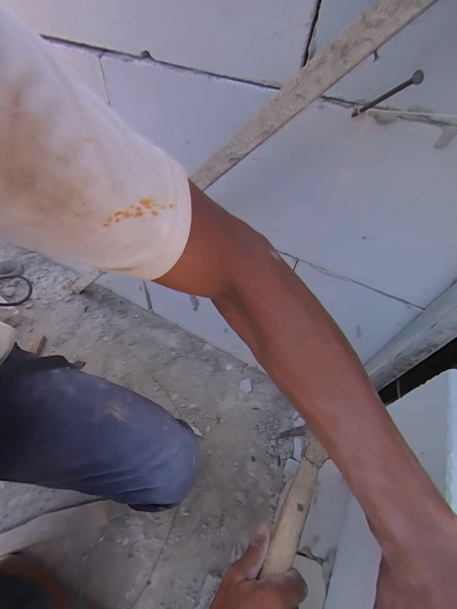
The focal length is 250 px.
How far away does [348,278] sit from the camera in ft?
1.26

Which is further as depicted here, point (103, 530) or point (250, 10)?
point (103, 530)

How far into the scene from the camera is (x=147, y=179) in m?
0.15

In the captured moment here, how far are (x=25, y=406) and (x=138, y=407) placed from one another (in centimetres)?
15.2

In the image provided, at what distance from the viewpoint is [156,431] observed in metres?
0.40

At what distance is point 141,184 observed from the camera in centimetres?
15.1

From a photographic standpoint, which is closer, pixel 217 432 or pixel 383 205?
pixel 383 205

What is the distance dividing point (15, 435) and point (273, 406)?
1.739 feet

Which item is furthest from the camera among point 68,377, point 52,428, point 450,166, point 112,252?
point 68,377

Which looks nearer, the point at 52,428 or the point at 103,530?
the point at 52,428

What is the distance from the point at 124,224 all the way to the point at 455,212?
33.5 cm

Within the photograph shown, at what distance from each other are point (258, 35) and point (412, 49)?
0.14 meters

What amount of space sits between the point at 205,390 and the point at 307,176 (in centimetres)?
55.6

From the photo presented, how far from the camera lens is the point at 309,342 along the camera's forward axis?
0.607 feet

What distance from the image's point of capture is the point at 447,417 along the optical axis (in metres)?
0.27

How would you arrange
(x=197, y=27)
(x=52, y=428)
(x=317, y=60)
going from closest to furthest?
1. (x=317, y=60)
2. (x=197, y=27)
3. (x=52, y=428)

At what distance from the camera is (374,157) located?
10.95 inches

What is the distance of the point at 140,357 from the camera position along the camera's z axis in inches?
28.09

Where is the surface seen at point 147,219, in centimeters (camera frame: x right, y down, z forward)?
(-4.9, -5.1, 15.3)

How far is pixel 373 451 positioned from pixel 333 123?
12.34 inches

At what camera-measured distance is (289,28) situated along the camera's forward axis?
0.727 ft

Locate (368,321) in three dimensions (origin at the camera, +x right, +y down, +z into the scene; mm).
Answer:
(230, 28, 417)

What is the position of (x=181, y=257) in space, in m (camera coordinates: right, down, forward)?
(-0.033, -0.033, 0.174)
